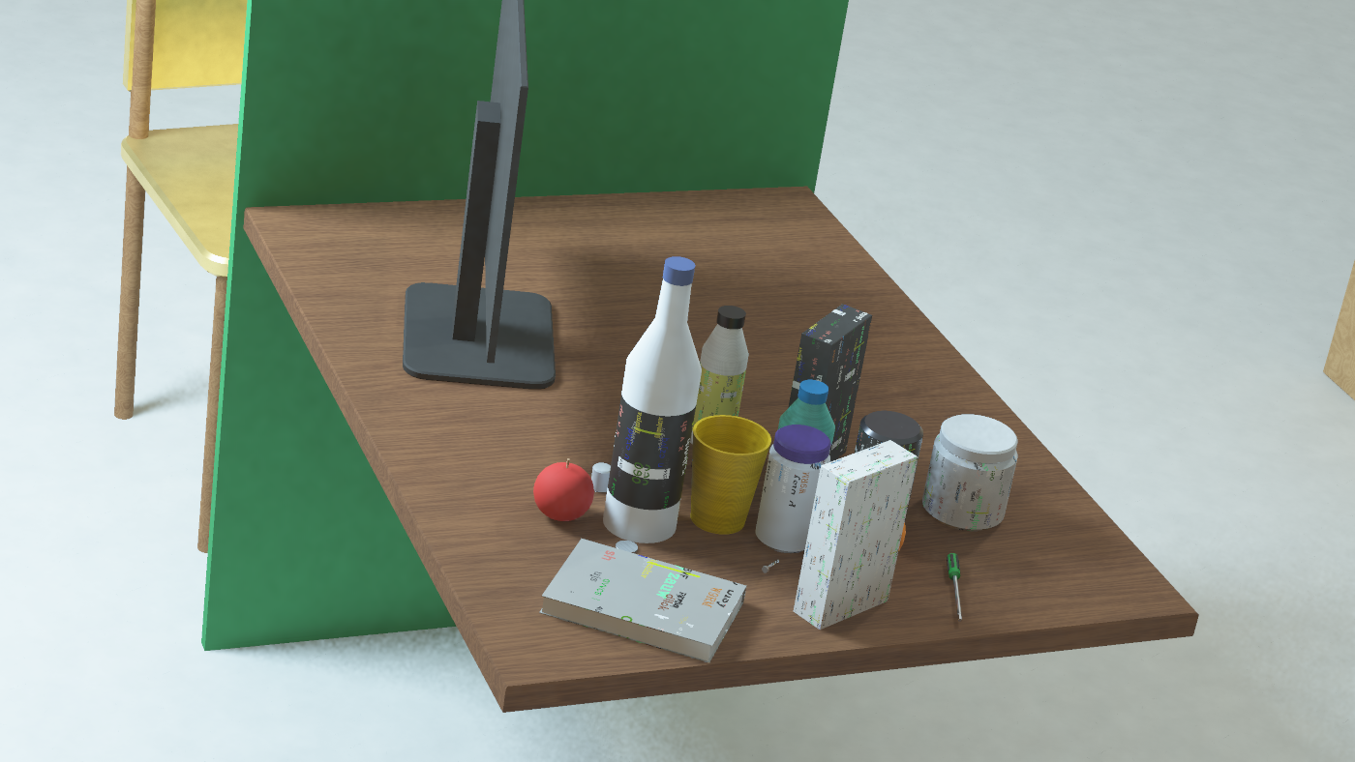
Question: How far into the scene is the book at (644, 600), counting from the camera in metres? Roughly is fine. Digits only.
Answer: 2.8

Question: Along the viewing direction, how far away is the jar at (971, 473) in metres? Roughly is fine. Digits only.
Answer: 3.0

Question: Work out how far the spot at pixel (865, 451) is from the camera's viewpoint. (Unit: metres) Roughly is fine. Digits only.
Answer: 2.8

